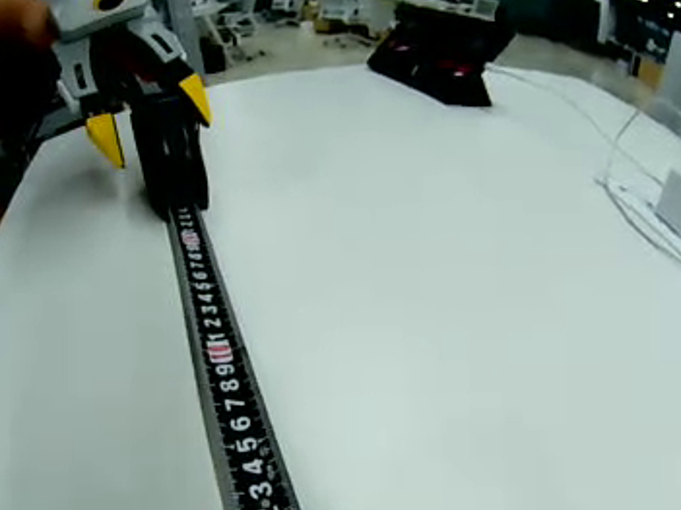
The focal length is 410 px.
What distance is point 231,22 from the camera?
13.062ft

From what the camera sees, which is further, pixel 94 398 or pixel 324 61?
pixel 324 61

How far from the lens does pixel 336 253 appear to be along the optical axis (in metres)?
0.253

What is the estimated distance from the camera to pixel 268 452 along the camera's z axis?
138mm

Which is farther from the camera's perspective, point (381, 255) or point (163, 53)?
point (163, 53)

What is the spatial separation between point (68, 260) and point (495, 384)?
28.5 centimetres

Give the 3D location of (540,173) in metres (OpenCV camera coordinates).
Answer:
(0.196, -0.085, 0.363)

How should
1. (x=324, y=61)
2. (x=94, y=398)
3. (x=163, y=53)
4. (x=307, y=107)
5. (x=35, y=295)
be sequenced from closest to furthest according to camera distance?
(x=94, y=398)
(x=35, y=295)
(x=163, y=53)
(x=307, y=107)
(x=324, y=61)

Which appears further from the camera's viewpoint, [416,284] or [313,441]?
[416,284]

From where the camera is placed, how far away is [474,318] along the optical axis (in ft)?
0.706

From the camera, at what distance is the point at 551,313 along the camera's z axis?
222mm

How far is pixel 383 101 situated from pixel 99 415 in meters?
0.459

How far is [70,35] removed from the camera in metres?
0.246

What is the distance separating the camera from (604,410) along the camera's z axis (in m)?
0.172

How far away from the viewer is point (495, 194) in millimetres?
321

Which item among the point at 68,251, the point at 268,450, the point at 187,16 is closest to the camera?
the point at 268,450

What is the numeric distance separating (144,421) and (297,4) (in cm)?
549.5

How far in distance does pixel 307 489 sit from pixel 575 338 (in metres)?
0.171

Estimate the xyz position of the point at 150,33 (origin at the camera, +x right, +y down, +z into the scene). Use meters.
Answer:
(-0.149, -0.200, 0.291)

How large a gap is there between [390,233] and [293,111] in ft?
0.831

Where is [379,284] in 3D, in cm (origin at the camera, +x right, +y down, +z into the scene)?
(2.2, 1.6, 23.3)

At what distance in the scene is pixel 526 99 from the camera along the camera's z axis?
57.1 centimetres

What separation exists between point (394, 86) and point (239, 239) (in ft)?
1.299
